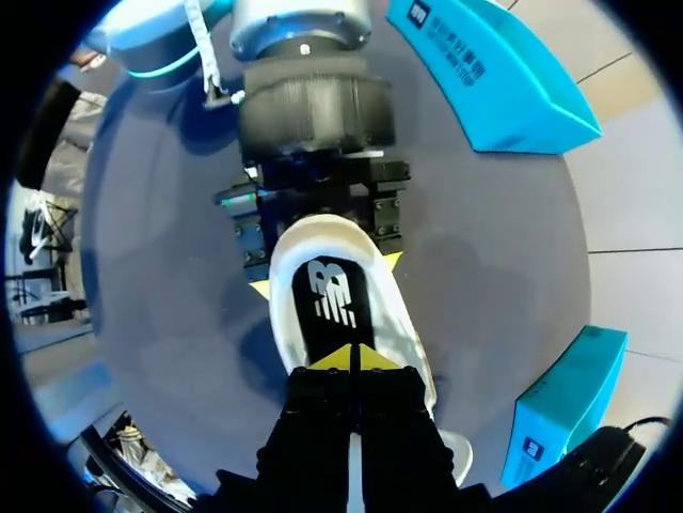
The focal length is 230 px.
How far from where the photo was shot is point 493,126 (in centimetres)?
19.9

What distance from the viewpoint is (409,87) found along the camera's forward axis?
0.777 ft

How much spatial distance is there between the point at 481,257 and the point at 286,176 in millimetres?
235

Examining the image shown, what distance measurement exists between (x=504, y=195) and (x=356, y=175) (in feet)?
0.802

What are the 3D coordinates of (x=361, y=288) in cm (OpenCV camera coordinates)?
(0.4, 2.0, 17.4)

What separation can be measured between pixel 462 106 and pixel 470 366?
0.347 metres

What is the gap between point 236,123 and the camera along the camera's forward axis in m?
0.199

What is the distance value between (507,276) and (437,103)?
259 mm

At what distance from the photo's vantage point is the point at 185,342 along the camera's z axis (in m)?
0.186

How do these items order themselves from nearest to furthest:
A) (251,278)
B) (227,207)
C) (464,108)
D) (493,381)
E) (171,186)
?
(227,207) → (251,278) → (171,186) → (464,108) → (493,381)

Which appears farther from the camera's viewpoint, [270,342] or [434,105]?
[434,105]

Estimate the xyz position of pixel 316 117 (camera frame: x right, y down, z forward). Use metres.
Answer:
(-0.014, -0.051, 0.066)

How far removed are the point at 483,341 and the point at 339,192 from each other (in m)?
0.253

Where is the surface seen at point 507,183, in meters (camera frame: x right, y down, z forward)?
(0.220, -0.116, 0.259)

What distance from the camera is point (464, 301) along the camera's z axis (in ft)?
0.790

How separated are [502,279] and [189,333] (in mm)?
385

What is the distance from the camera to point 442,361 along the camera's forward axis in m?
0.235

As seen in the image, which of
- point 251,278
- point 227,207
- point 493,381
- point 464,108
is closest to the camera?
point 227,207

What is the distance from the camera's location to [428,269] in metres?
0.233

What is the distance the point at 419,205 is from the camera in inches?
9.16

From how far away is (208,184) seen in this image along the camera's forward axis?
19.5cm

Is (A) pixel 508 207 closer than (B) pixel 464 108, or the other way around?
(B) pixel 464 108

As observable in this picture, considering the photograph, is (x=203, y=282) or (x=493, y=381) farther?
(x=493, y=381)
